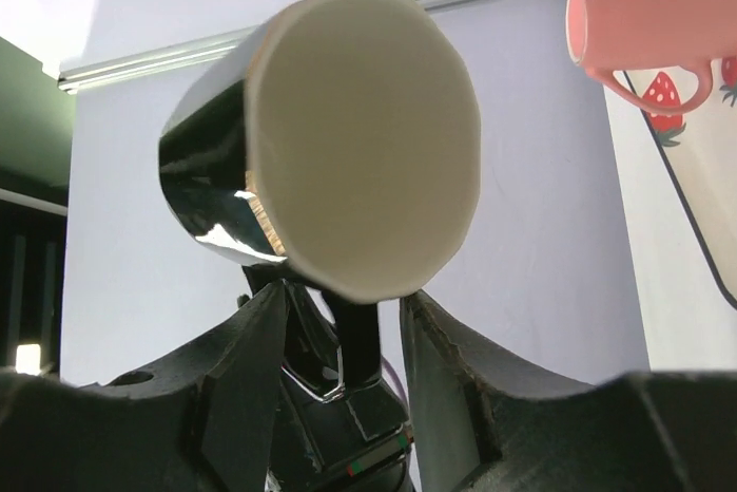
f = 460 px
Operator: What's the forward offset of the strawberry-printed tray located at x=724, y=146 from the fingertips along the tool axis? I need it in centimeters. Round it.
Robot: 19 centimeters
Operator: What distance lies between the pink mug located at x=638, y=26 and the tips of the gripper? I need it in centimeters. Round it.
Robot: 29 centimeters
Operator: How far should you strafe to line up with the strawberry-printed tray located at x=724, y=146? I need it in centimeters. Round it.
Robot: right: 29 centimeters
